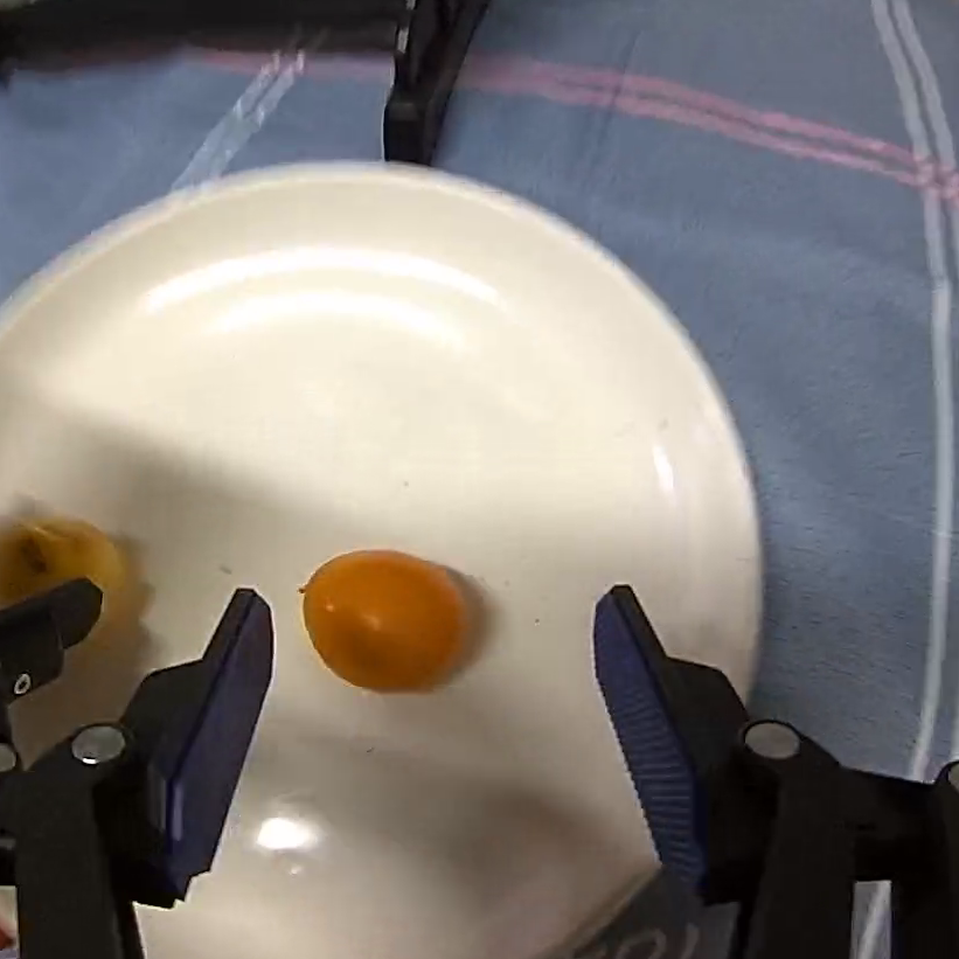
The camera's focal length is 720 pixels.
the orange fruit located at (384, 616) real width: 3.9 cm
3D distance between the white plate located at (273, 373) and the orange fruit located at (384, 616): 9.9 cm
viewer distance to the white plate: 22.4 cm
